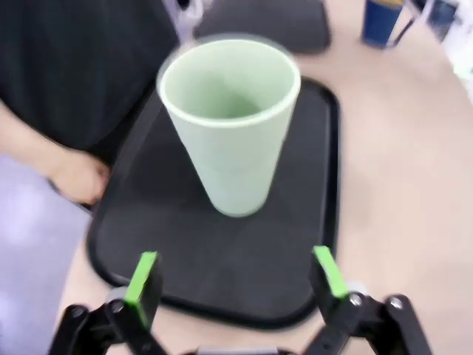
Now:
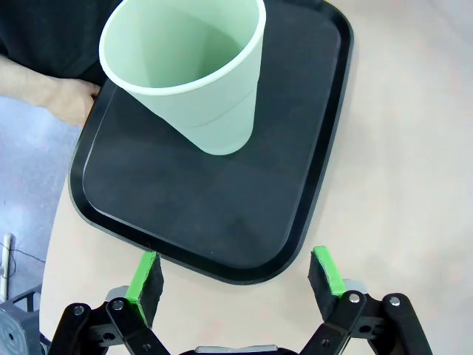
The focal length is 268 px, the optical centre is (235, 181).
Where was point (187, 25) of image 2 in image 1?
[220, 89]
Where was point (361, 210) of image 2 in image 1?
[373, 248]
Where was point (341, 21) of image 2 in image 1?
[327, 92]
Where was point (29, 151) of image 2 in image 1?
[14, 234]
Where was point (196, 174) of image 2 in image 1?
[218, 234]
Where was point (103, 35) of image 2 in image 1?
[166, 81]
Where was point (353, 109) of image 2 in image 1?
[349, 165]
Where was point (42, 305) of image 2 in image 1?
out of view
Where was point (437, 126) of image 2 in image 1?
[422, 167]
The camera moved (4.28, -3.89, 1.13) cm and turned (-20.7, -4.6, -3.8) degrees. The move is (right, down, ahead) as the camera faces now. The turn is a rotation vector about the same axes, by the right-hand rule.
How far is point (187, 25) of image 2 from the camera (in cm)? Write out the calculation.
Match in image 1: (220, 89)
Lens distortion: too large to triangulate
Depth by eye ≈ 15.7 cm
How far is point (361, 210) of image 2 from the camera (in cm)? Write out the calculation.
Match in image 1: (373, 248)
Lens distortion: too large to triangulate
Depth by eye ≈ 24.4 cm
